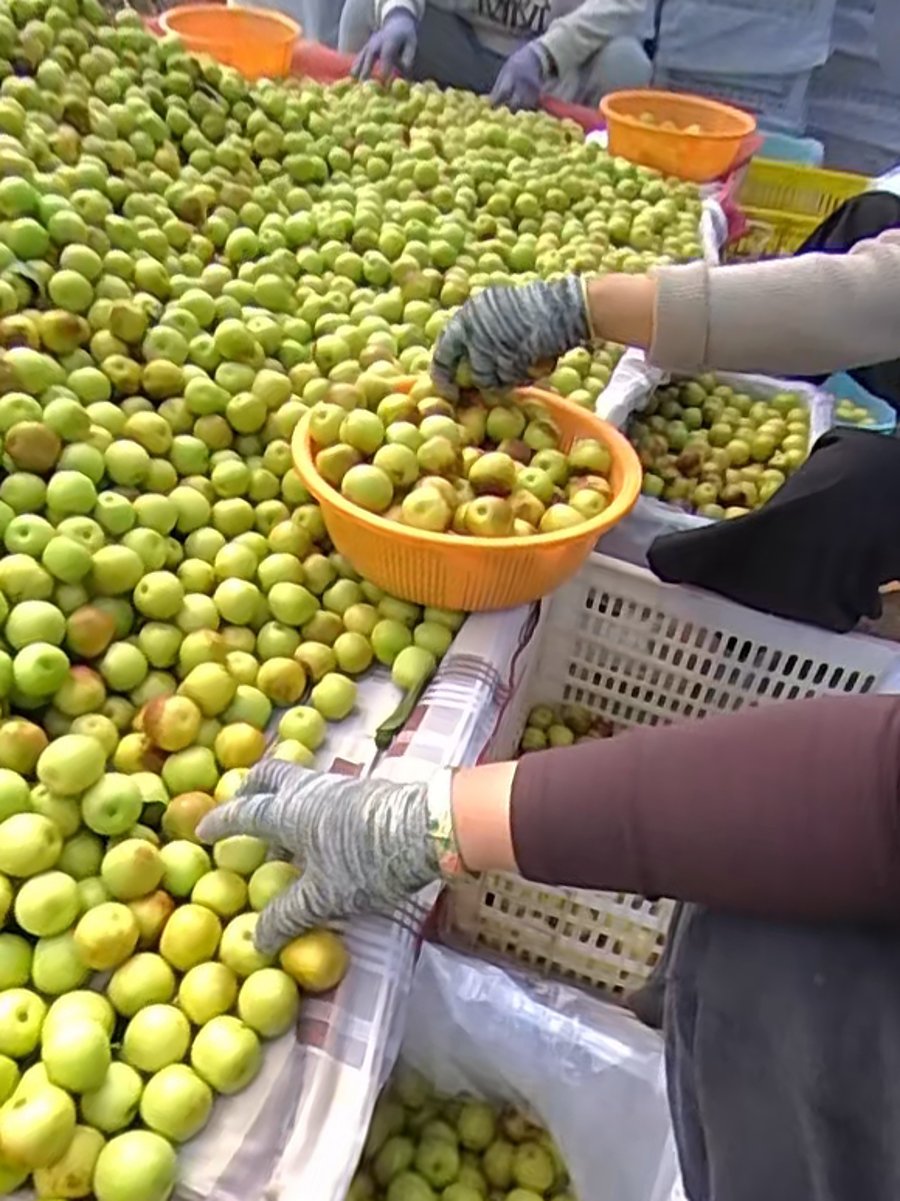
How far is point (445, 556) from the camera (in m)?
0.671
